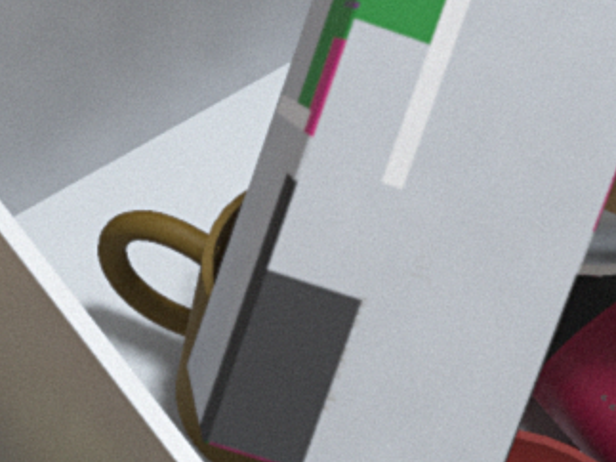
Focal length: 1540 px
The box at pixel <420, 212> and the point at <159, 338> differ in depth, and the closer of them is the box at pixel <420, 212>.
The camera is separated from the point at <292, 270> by 34.8 centimeters.
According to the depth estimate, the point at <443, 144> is 34.8 centimeters from the camera.
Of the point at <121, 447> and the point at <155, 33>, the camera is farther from the point at <155, 33>.
